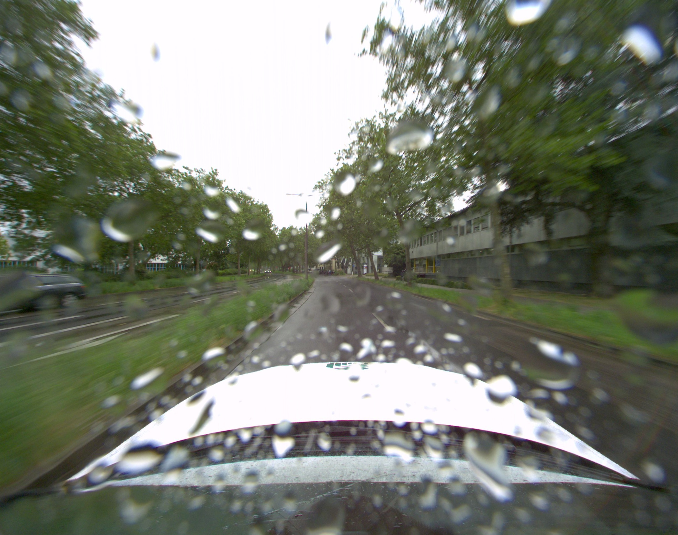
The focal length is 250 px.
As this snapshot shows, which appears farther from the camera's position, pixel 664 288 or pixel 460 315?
pixel 664 288

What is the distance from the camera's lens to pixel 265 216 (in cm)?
4930

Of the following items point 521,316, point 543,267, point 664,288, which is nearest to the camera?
point 521,316

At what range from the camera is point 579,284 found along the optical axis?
16741mm

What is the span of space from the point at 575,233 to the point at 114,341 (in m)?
22.5

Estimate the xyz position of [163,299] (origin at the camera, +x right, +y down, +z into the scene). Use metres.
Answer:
(-9.77, 1.81, 13.72)

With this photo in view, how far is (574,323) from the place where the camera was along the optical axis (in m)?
6.03

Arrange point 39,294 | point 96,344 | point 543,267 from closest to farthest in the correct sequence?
point 96,344
point 39,294
point 543,267

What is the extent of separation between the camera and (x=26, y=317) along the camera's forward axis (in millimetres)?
8498

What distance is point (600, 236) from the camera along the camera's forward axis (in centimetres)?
1274

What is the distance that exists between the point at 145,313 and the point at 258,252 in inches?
2268

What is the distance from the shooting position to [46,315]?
29.0 feet

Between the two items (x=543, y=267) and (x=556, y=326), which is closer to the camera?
(x=556, y=326)

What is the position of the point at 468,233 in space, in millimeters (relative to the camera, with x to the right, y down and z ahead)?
(14387, -3720, 29147)

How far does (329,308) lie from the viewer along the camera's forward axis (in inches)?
414

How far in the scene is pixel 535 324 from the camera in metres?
6.70

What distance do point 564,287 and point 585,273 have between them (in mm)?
1822

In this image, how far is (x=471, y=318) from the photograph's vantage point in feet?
26.6

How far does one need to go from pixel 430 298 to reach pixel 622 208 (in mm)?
8646

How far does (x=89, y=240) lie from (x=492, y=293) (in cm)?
2860

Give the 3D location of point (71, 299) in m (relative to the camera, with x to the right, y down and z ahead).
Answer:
(-11.88, 1.45, 11.09)

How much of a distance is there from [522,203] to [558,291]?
771cm

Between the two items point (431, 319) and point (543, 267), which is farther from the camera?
point (543, 267)
